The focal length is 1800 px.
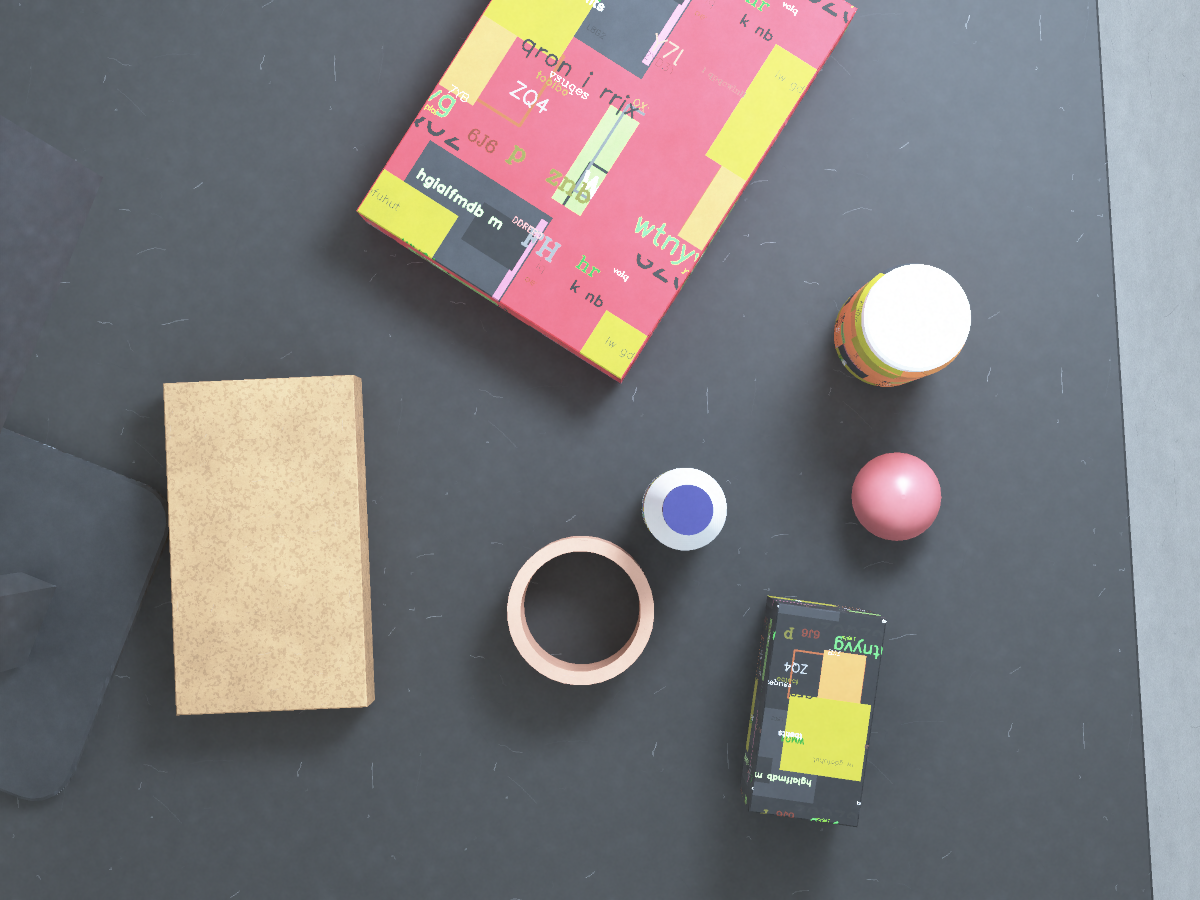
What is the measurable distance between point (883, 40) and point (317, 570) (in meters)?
0.507

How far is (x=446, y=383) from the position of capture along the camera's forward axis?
1190 millimetres

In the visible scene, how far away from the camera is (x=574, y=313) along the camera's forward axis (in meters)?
1.137

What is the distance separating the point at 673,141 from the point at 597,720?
37.8cm

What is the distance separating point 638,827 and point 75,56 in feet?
2.068

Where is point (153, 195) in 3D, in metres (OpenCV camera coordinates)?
(-0.295, -0.168, 1.193)

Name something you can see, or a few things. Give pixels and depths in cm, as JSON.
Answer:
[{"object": "jar", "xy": [902, 325], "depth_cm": 106.1}]

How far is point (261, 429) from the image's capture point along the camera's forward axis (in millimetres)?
1150

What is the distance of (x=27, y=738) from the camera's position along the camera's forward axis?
117.7 cm

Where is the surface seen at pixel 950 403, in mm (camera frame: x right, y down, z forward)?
(231, -31, 1188)

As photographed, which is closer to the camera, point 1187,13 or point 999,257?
point 999,257

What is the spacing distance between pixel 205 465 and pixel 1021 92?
1.921 ft

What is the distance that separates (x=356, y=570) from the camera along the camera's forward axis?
1.148m

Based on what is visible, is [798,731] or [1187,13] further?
[1187,13]

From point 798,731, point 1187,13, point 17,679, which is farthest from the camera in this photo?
point 1187,13

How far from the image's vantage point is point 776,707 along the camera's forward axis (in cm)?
110.7

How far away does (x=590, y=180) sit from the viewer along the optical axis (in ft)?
3.737

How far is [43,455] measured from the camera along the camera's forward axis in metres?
1.180
